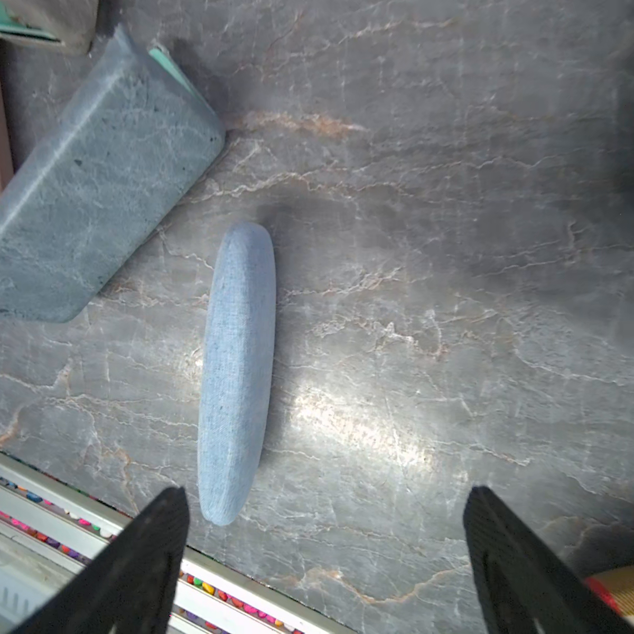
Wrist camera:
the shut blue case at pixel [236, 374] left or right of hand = left
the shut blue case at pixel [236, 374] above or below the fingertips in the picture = above
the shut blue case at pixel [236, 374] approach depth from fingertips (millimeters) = 84
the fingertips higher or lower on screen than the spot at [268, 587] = higher
